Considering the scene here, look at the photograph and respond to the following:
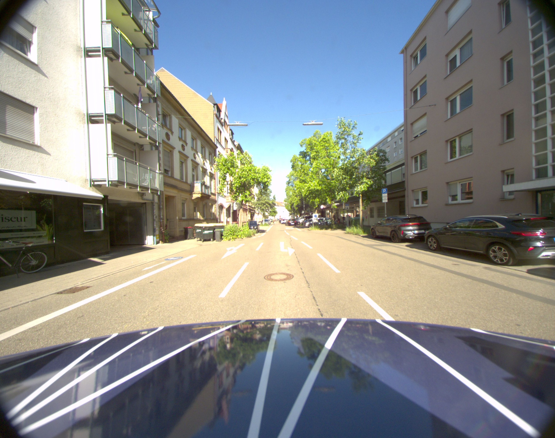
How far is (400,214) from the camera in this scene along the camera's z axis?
25815 mm

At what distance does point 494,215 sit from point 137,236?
20.2 m

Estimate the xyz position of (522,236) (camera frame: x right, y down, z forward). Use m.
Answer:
(6.84, 0.43, 5.45)

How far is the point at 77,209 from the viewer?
25.9ft

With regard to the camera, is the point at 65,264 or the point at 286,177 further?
the point at 286,177

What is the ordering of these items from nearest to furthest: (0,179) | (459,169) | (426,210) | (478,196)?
1. (0,179)
2. (478,196)
3. (459,169)
4. (426,210)

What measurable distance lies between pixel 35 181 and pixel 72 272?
3.22 meters

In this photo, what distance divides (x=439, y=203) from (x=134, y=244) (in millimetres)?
20392

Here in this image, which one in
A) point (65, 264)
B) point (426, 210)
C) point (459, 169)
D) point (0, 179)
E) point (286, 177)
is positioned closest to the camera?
point (0, 179)

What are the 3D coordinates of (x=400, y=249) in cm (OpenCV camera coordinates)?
(625, 144, 997)

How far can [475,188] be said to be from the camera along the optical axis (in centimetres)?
1089

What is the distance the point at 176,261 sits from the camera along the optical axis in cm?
868

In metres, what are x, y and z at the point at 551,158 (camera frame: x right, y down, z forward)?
(11.04, -2.55, 7.89)

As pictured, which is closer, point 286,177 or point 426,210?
point 426,210

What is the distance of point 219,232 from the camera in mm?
14861

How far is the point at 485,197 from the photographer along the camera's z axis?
407 inches

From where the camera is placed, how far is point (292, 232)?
2251 cm

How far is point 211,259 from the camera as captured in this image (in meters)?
8.53

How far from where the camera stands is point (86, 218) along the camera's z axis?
8.42m

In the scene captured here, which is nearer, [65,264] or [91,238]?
[65,264]

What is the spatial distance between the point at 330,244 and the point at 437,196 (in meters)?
8.55

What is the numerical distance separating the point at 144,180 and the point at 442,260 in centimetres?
1375

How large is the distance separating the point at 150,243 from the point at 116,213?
2888 millimetres
